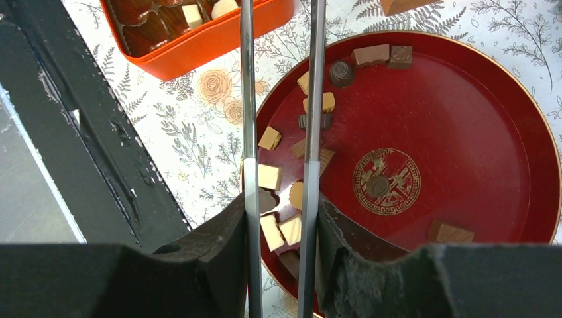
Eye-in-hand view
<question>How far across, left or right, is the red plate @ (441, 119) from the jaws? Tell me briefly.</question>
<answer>16.5 cm right, approximately.</answer>
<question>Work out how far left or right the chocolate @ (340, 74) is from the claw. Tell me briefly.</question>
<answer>Approximately 5.9 cm right.</answer>
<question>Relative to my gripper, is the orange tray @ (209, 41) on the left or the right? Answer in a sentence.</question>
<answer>The answer is left.</answer>
